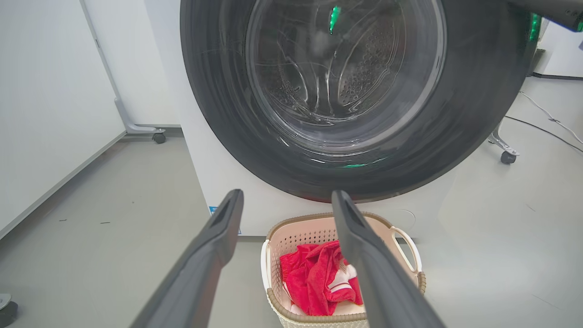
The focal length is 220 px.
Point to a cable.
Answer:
[560,124]

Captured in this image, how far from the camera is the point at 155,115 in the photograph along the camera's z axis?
122.6 centimetres

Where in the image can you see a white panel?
(46, 114)

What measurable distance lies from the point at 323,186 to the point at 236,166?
19.4 centimetres

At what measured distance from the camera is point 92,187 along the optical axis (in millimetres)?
859

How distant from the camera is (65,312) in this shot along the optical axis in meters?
0.481

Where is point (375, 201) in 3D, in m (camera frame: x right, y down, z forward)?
(0.204, 0.096, 0.537)

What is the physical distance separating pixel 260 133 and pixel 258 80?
0.099 m

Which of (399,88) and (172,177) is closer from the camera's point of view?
(399,88)

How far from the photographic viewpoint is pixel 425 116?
38.6cm

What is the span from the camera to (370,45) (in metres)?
0.387

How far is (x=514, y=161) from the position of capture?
0.946 m

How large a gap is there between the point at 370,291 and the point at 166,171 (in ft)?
3.394

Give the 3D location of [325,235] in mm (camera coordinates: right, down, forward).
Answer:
(85, 183, 550)

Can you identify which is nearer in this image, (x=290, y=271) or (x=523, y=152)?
(x=290, y=271)

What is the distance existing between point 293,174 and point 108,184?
83.4cm

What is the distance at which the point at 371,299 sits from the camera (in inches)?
2.57

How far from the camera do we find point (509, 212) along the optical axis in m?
0.719

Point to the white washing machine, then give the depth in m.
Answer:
(218, 182), 0.530 m

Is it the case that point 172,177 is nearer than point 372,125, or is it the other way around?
point 372,125
